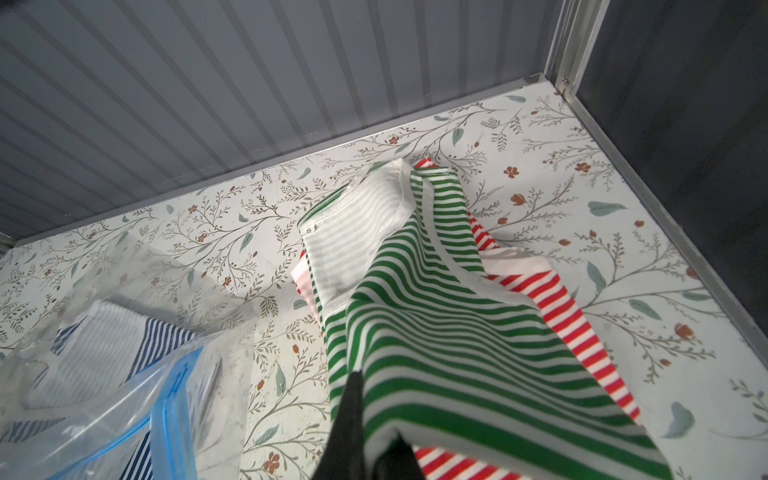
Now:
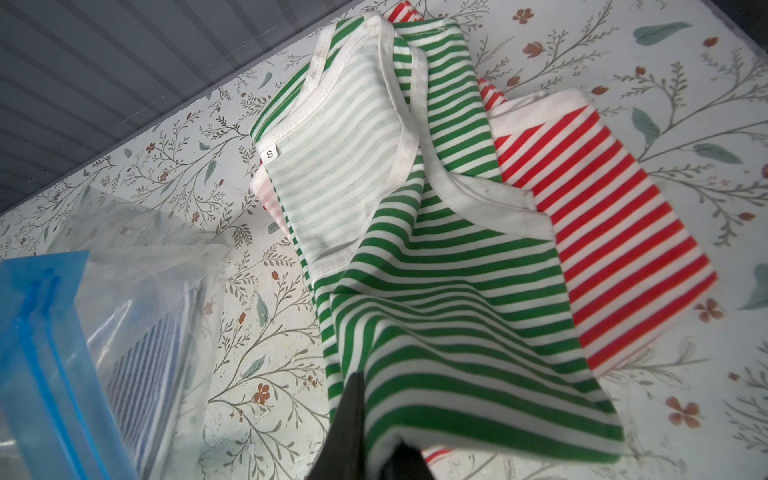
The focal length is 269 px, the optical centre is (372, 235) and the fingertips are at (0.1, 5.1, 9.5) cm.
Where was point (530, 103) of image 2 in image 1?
[514, 257]
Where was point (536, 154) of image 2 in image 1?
[519, 291]
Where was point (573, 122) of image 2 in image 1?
[543, 279]
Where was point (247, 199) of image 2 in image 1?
[277, 274]
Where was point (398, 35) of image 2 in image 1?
[414, 170]
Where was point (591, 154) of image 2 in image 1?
[554, 306]
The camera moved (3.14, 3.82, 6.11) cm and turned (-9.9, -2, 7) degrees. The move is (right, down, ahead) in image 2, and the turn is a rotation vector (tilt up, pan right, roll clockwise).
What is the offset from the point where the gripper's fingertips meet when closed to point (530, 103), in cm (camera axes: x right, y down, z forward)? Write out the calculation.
In image 1: (514, 257)
Lens distortion: small, but non-square pixels can throw off triangulation
Estimated depth ≈ 16.3 cm
Right of the camera ≈ 9.6 cm
Down from the camera ≈ -7.5 cm
Offset = (right, down, depth) - fingertips = (9.6, -7.5, 16.3) - (0.1, 5.1, 9.5) = (9.5, -12.6, 6.8) cm
Is that point where the fingertips would close? no
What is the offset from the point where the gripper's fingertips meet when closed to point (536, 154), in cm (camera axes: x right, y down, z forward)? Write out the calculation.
In image 1: (519, 291)
Lens distortion: small, but non-square pixels can throw off triangulation
Estimated depth ≈ 15.9 cm
Right of the camera ≈ 9.7 cm
Down from the camera ≈ -4.5 cm
Offset = (right, down, depth) - fingertips = (9.7, -4.5, 15.9) - (0.1, 5.1, 9.5) = (9.6, -9.6, 6.4) cm
Is that point where the fingertips would close? no
